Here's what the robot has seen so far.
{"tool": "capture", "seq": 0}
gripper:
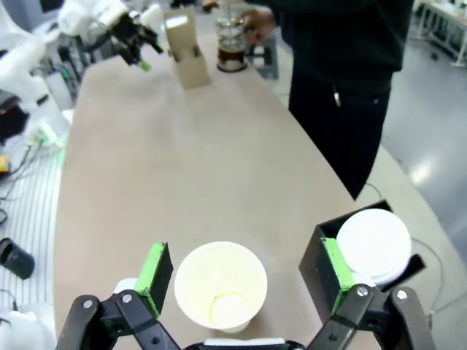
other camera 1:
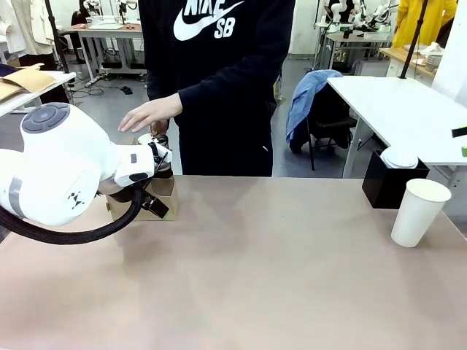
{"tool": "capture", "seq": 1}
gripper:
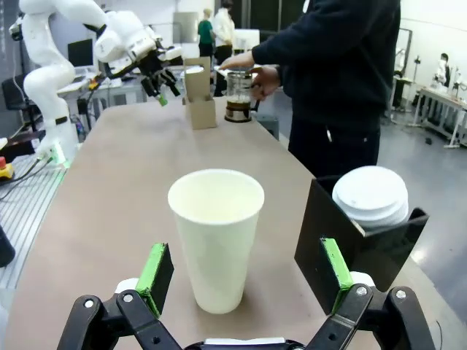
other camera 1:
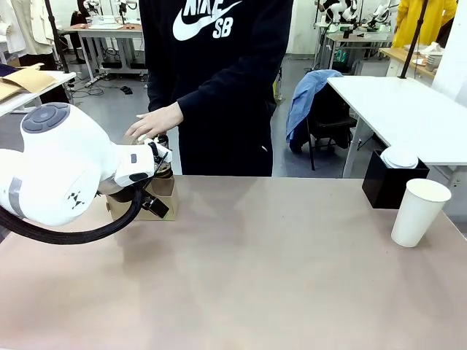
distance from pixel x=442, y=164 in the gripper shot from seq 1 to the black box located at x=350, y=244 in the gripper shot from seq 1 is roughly 144.9 inches
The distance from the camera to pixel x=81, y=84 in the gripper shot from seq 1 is 86.1 inches.
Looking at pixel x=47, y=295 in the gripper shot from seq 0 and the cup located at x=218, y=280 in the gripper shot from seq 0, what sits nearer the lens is the cup located at x=218, y=280 in the gripper shot from seq 0.
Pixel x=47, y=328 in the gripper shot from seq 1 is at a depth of 9.6 inches.
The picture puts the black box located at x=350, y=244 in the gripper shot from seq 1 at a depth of 9.6 inches.
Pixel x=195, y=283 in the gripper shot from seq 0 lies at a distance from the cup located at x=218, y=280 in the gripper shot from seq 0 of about 1.6 inches.
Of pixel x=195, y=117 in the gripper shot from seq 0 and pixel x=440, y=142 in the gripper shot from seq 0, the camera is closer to pixel x=195, y=117 in the gripper shot from seq 0.
